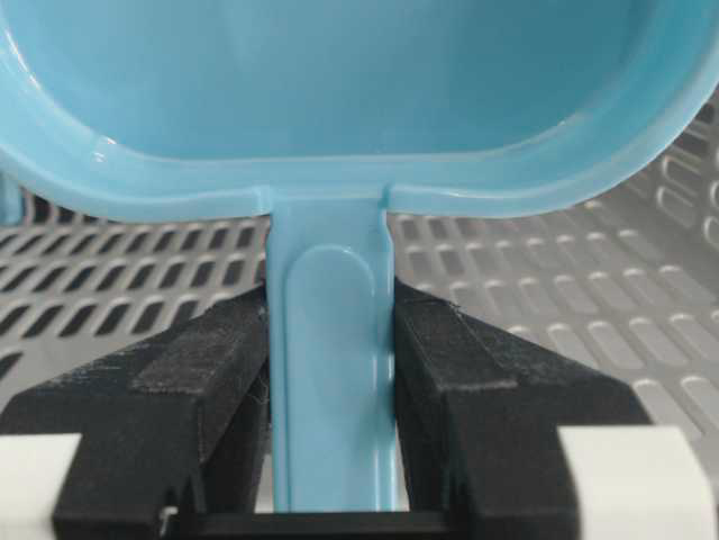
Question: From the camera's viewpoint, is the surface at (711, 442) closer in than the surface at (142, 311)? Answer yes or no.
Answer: yes

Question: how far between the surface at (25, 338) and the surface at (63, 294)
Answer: approximately 4 cm

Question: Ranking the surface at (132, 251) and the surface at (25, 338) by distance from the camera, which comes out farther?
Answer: the surface at (132, 251)

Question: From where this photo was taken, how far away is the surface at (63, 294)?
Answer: approximately 36 cm

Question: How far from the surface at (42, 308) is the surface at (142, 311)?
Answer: approximately 5 cm

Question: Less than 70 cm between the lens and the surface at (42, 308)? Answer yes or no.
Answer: yes

